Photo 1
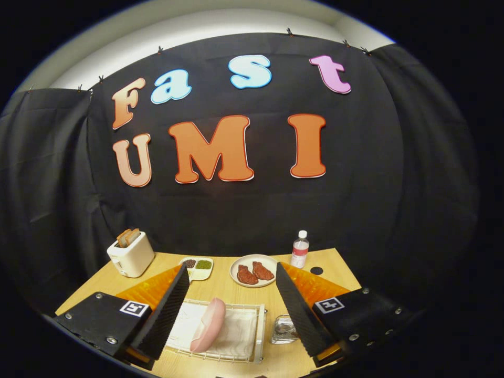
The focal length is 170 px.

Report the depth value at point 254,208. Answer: 72.6 cm
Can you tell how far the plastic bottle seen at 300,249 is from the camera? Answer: 56.3 cm
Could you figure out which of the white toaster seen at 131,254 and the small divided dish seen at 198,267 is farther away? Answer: The small divided dish
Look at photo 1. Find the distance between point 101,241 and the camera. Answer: 72.4 cm
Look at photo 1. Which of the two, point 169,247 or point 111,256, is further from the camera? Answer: Point 169,247
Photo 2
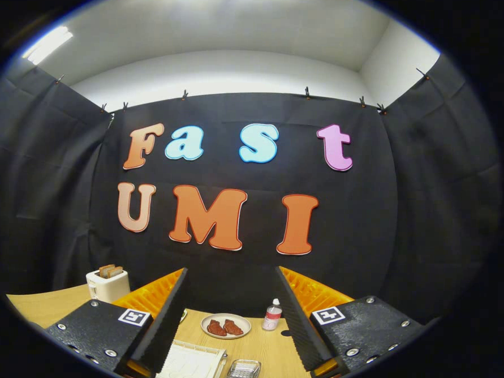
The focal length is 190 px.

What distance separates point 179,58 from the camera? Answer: 112.9 cm
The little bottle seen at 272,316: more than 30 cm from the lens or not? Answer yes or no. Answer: Yes
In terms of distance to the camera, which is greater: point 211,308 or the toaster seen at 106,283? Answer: Point 211,308
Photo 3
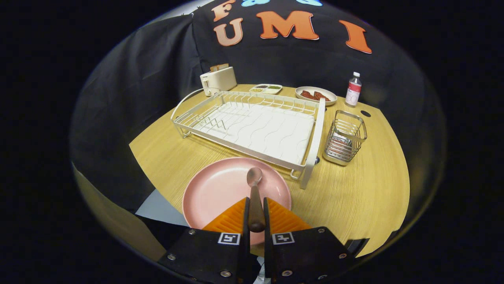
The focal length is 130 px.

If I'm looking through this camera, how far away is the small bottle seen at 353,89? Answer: 36.9 cm
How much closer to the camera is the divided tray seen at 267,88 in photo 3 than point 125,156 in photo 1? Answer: 10.7 cm
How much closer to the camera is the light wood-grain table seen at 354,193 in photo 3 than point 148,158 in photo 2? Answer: 71.4 cm
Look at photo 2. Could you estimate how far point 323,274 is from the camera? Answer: 69.1 cm
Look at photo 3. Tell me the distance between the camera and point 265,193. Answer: 21.8 cm
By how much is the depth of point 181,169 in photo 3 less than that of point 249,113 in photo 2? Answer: 61.2 cm
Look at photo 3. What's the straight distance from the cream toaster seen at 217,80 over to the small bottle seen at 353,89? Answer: 64.1 cm
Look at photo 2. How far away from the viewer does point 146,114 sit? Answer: 97.0 cm
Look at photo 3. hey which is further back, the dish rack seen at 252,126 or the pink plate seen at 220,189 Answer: The dish rack
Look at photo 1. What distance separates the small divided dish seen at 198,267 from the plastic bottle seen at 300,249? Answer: 41.3 cm
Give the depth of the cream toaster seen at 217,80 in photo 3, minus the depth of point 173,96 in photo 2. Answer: -48.0 cm
